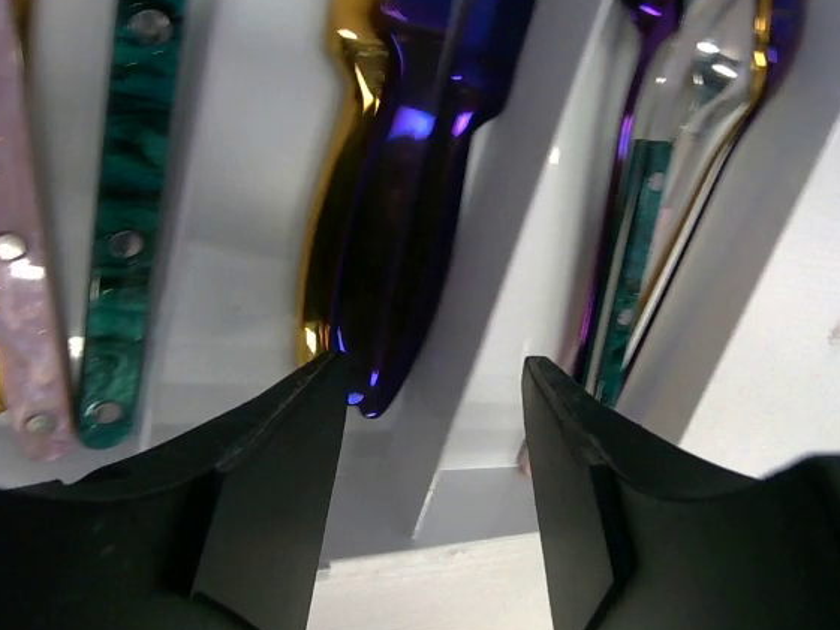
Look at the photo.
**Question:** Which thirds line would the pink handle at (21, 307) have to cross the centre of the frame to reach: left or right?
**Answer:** Right

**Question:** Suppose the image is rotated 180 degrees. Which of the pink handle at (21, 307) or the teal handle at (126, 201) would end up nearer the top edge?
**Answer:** The pink handle

